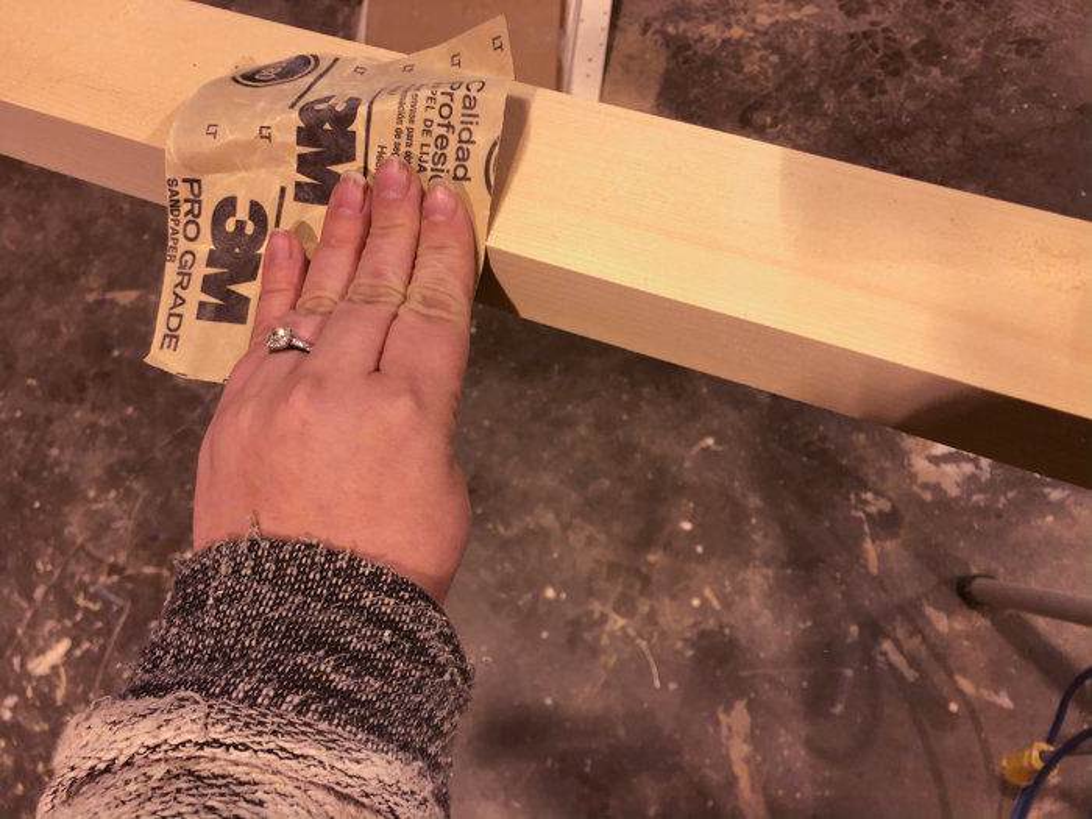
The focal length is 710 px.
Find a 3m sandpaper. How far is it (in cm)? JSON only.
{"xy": [298, 167], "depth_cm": 25.9}
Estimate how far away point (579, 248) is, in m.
0.247
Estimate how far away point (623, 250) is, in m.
0.245
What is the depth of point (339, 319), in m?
0.269
